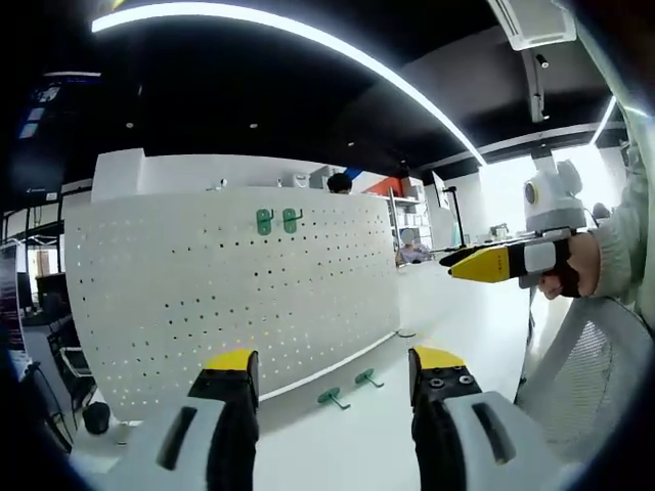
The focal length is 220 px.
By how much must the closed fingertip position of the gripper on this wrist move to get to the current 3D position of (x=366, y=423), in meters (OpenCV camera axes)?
(0.052, 0.197, 0.108)

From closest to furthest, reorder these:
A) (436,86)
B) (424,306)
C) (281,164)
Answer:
(424,306), (436,86), (281,164)

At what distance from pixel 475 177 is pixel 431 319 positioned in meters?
5.506

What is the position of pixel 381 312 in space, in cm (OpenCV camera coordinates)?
(12.3, 15.6, 51.9)

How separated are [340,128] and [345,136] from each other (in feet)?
0.791

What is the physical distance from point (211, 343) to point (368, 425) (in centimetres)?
26.5

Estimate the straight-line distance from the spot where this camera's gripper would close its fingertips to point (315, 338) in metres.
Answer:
0.298

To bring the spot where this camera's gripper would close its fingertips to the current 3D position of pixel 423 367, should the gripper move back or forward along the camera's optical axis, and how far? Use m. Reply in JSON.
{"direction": "back", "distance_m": 0.040}

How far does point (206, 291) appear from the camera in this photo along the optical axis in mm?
282

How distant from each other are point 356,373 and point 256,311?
0.232 meters

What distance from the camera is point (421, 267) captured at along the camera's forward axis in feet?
5.714

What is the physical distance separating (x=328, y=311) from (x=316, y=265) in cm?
9.5

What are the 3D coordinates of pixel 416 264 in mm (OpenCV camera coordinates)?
(796, 134, 1946)

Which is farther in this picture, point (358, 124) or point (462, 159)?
point (462, 159)

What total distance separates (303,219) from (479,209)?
5534mm

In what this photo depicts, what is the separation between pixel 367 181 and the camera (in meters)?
4.432

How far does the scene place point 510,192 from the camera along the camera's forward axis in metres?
3.780

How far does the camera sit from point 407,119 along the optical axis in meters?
2.852

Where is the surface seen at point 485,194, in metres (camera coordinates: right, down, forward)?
(3.816, -1.377, 4.268)

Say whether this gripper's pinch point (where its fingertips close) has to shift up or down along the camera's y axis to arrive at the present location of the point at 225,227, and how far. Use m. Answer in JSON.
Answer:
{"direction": "up", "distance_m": 0.086}

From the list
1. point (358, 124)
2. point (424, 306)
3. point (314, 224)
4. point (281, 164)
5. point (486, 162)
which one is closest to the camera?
point (314, 224)

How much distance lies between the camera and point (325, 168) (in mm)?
3137

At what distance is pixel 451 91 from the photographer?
2.096m

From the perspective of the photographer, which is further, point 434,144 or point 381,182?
point 381,182

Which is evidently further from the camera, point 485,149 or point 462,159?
point 462,159

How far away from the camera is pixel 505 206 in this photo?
3917 millimetres

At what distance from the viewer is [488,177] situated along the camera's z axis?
13.708ft
